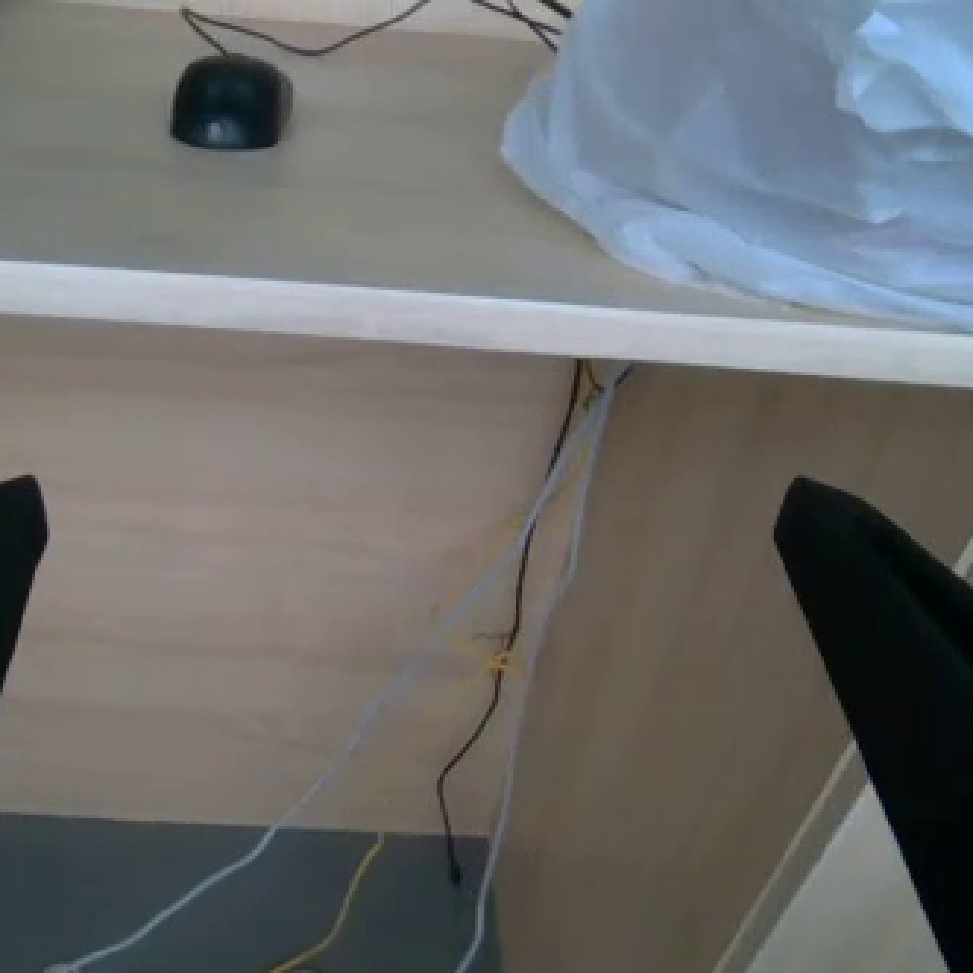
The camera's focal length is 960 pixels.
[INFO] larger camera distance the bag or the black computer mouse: The black computer mouse.
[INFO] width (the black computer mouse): 2 inches.
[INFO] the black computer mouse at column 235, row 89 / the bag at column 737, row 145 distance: 9 inches.
